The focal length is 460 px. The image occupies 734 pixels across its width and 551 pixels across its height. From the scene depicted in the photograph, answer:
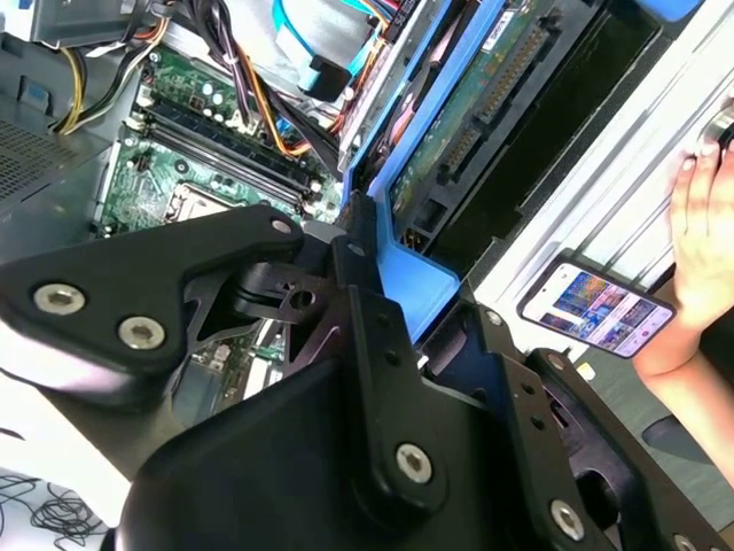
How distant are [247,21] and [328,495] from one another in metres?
0.365

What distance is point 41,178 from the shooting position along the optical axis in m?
0.299

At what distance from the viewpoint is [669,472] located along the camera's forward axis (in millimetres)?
2013

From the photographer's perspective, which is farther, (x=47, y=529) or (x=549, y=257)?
(x=47, y=529)

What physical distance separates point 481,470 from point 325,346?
0.125 feet

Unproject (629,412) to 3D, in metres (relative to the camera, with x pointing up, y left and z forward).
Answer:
(-0.558, -1.052, 1.794)

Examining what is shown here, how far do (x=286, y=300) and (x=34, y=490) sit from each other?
2294 mm

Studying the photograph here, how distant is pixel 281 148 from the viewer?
33.8 cm

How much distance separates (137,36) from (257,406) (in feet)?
1.088

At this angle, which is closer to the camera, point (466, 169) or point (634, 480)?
point (634, 480)

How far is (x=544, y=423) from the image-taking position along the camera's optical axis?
0.086 metres

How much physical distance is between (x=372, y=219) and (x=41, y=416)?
10.0 centimetres

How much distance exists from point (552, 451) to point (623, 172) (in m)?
0.405

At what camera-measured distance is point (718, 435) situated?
1.815 ft

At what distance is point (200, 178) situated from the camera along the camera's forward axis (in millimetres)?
386

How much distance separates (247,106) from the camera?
1.022ft

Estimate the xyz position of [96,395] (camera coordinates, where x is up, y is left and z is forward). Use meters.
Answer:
(-0.017, 0.038, 0.063)

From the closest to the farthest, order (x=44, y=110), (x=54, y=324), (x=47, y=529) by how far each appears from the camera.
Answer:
(x=54, y=324), (x=44, y=110), (x=47, y=529)

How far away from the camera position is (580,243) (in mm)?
447

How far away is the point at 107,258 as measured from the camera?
0.075 meters

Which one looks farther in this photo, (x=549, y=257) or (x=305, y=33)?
(x=549, y=257)

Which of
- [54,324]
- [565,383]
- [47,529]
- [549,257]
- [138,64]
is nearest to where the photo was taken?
[54,324]

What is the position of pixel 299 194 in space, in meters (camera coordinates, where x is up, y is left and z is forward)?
(0.066, 0.055, 0.383)
